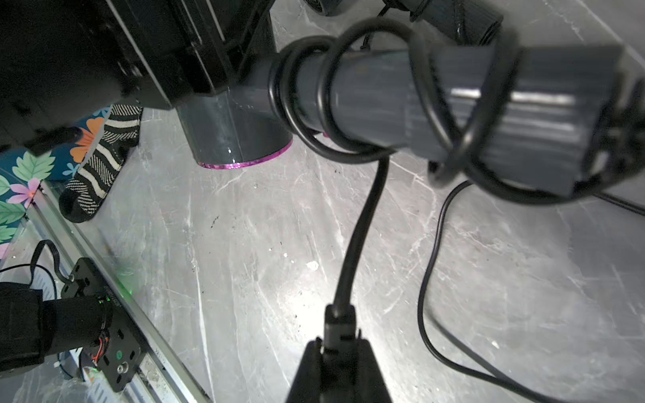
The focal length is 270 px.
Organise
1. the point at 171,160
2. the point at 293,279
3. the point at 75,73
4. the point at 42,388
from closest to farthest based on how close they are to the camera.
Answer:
the point at 75,73 → the point at 293,279 → the point at 171,160 → the point at 42,388

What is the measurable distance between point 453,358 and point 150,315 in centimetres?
38.3

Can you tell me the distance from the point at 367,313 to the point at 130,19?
256 millimetres

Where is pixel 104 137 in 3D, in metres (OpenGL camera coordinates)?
(-0.371, 0.102, -0.470)

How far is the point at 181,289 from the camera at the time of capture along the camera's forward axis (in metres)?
0.363

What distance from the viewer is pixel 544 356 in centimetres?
20.2

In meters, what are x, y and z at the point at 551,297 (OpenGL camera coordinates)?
(0.180, -0.071, -0.206)

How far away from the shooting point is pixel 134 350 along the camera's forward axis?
0.365m

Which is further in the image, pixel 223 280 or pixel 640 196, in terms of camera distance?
pixel 223 280

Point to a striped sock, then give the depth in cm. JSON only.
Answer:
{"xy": [100, 164], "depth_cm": 46.6}

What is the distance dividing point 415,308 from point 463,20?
0.796 feet

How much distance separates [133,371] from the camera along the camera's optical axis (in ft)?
1.205

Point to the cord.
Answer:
(361,226)

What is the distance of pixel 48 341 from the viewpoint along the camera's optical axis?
13.30 inches

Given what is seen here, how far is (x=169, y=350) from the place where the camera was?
35.4 cm

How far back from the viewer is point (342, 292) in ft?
0.288

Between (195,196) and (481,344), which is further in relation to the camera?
(195,196)

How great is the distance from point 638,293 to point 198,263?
1.402ft

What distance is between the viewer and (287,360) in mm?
287
